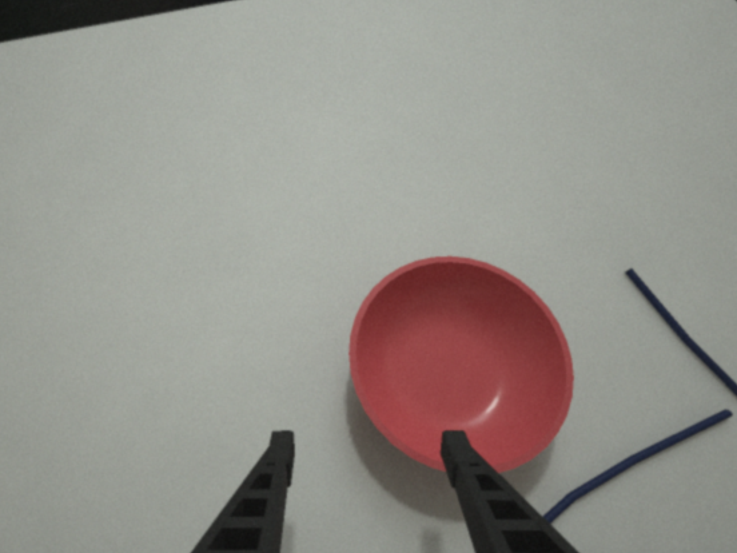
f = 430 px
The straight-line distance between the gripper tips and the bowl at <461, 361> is 7.4 centimetres.
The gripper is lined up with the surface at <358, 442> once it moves 0.0 centimetres left and 2.7 centimetres down.
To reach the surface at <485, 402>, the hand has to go right.
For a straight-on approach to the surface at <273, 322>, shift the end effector 4.1 centimetres left and 1.4 centimetres up.
